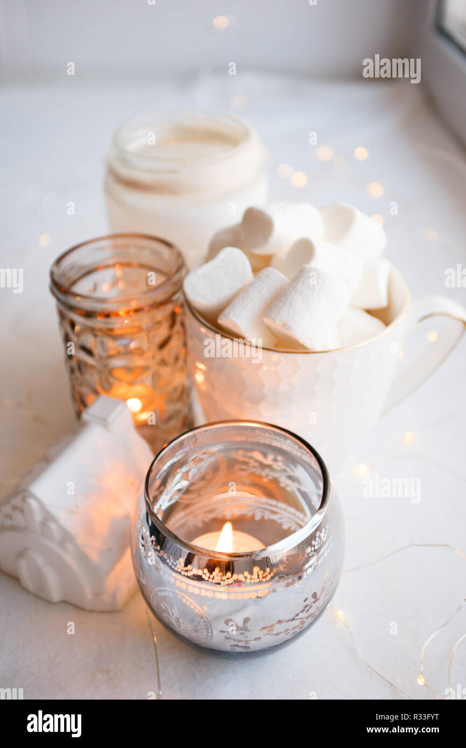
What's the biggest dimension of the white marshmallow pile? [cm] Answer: 10.3 centimeters.
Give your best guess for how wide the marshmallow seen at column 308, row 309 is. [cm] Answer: 3.2 centimeters.
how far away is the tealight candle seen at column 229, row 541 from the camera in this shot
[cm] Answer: 47.5 centimeters.
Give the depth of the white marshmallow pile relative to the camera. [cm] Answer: 49.4 centimeters.
